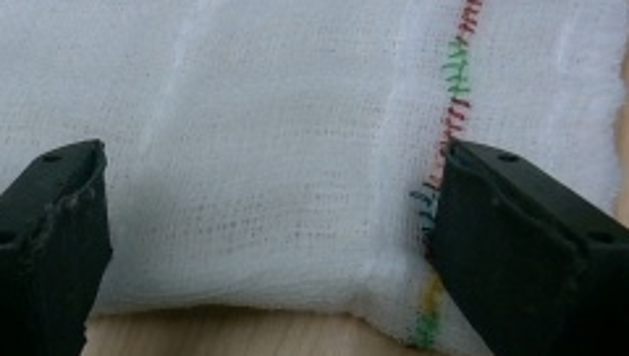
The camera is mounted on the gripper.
is the spot at (386, 166) closer than 47 millimeters to the camera
no

I want to know how far the spot at (593, 100) is from the camera.
It's roughly 128 millimeters from the lens.

Of the spot at (530, 58) and the spot at (242, 205), which one is farther from the camera?
The farther one is the spot at (530, 58).

Give the 3D distance separating the spot at (501, 213) and the spot at (386, 166).
Approximately 36 millimeters.

Tell me if the spot at (266, 354) is nearer to the camera than 200 millimeters.
yes

